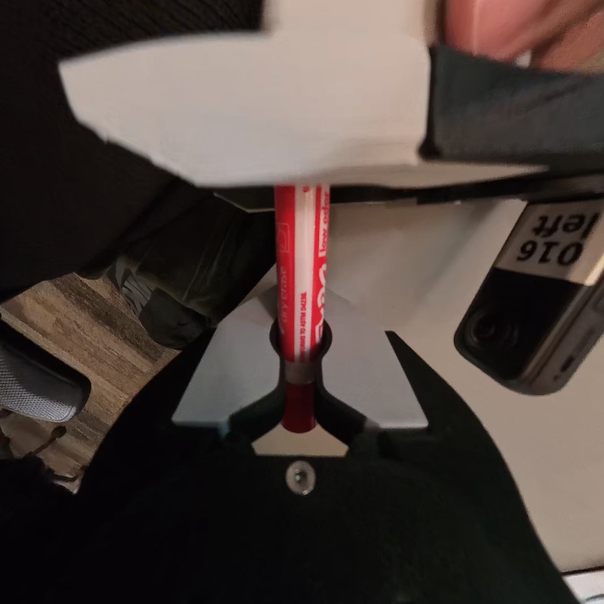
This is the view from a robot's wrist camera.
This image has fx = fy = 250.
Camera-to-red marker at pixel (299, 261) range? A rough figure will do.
8 cm

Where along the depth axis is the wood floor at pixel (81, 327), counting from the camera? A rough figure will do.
126 cm

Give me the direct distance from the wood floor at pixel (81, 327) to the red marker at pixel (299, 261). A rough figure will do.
162 cm

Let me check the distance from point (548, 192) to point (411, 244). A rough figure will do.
10 cm

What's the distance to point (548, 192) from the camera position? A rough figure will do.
7 cm

